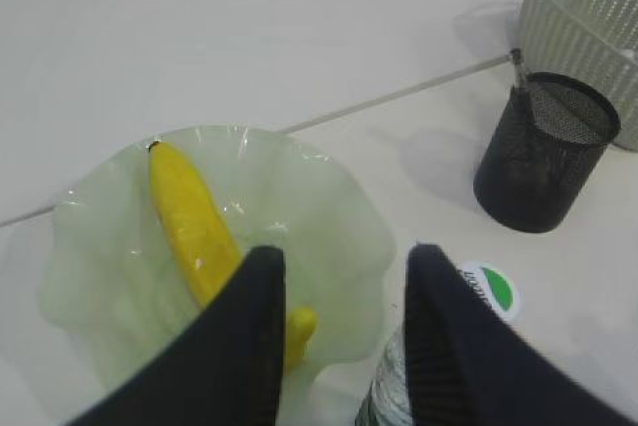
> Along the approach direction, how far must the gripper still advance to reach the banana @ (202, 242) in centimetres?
about 27.2 cm
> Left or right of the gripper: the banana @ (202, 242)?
left
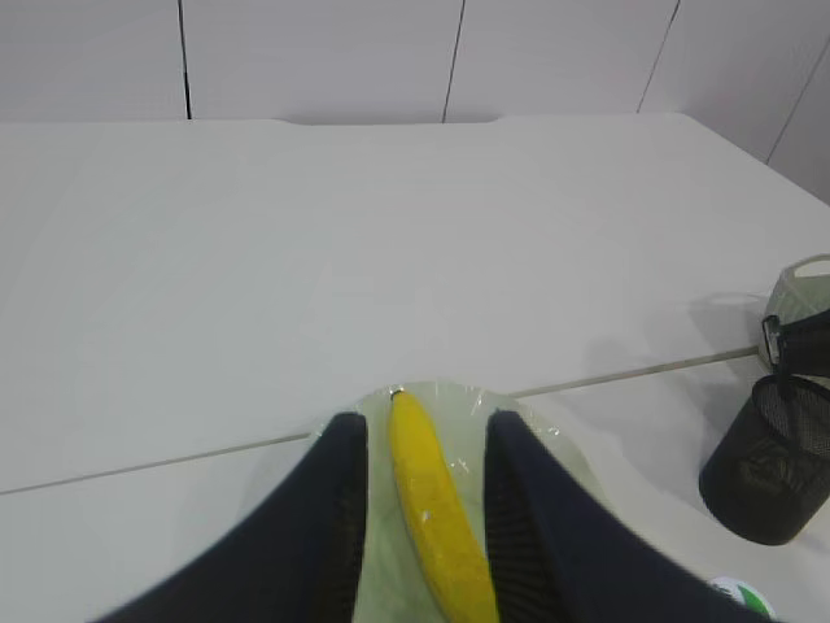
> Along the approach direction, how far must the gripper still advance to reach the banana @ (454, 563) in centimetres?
about 21.4 cm
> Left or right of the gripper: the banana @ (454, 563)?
right
